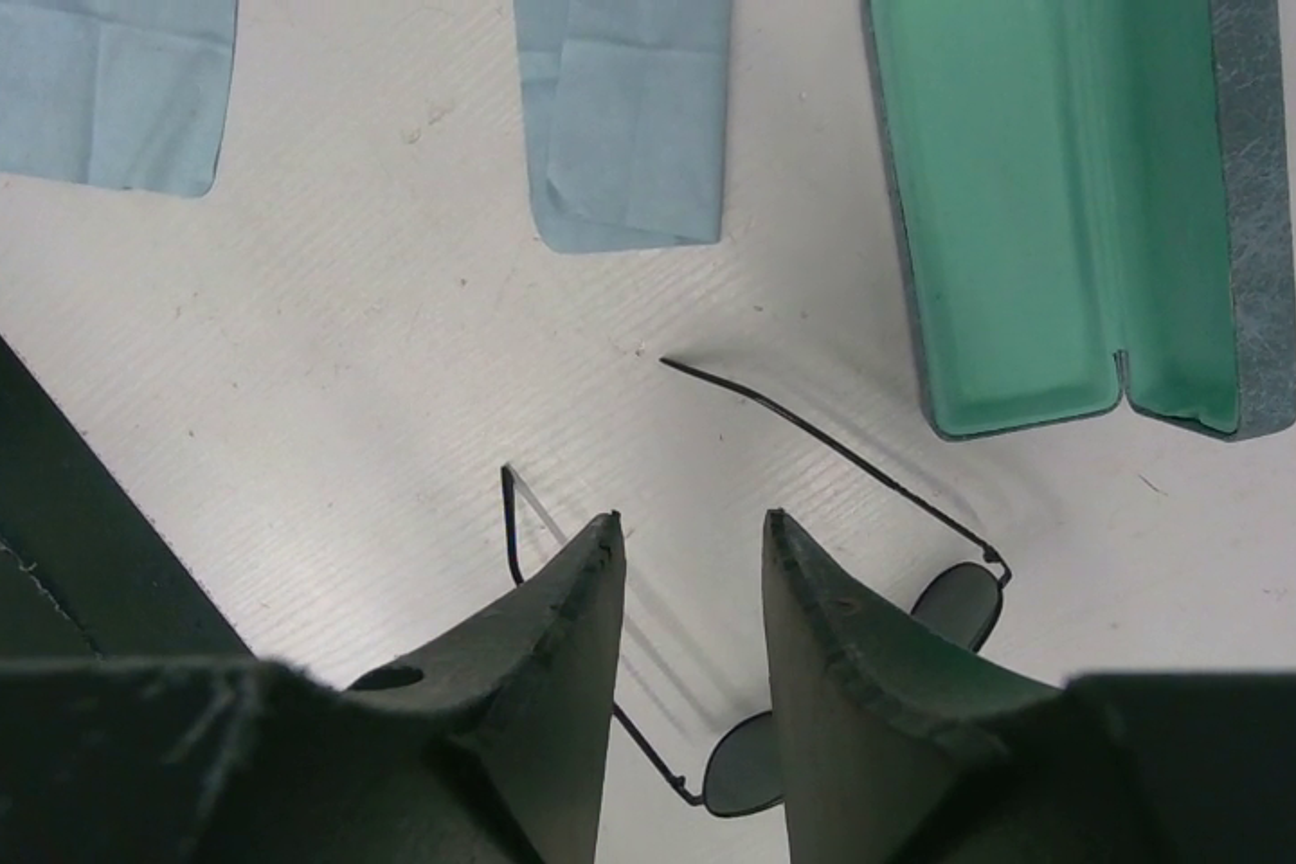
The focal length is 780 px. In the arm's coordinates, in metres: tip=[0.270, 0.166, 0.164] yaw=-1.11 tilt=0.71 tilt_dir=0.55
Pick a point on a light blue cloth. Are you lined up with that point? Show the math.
Light blue cloth: pixel (625, 58)
Spot straight below the gripper: (726, 419)
Offset right in the picture: about -0.036 m
Offset up in the picture: about 0.130 m
Picture right, in the arm's axes = (cos(yaw), sin(yaw)) = (cos(-1.11), sin(-1.11)) = (0.445, -0.896)
Picture up, in the arm's axes = (-sin(yaw), cos(yaw)) = (0.896, 0.445)
Move = offset right * picture right + offset up * picture up = -0.036 * (0.445, -0.896) + 0.130 * (0.896, 0.445) = (0.100, 0.090) m
New position = tip + move = (0.270, 0.166) + (0.100, 0.090) = (0.370, 0.256) m
Length of the move = sqrt(0.100^2 + 0.090^2) = 0.135 m
Lined up (within 0.02 m)? 0.135 >= 0.02, so no
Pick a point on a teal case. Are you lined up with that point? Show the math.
Teal case: pixel (1080, 116)
Spot straight below the gripper: (726, 419)
Offset right in the picture: about 0.118 m
Offset up in the picture: about 0.105 m
Picture right, in the arm's axes = (cos(yaw), sin(yaw)) = (cos(-1.11), sin(-1.11)) = (0.445, -0.896)
Picture up, in the arm's axes = (-sin(yaw), cos(yaw)) = (0.896, 0.445)
Move = offset right * picture right + offset up * picture up = 0.118 * (0.445, -0.896) + 0.105 * (0.896, 0.445) = (0.147, -0.059) m
New position = tip + move = (0.270, 0.166) + (0.147, -0.059) = (0.417, 0.107) m
Length of the move = sqrt(0.147^2 + (-0.059)^2) = 0.158 m
Lined up (within 0.02 m)? 0.158 >= 0.02, so no
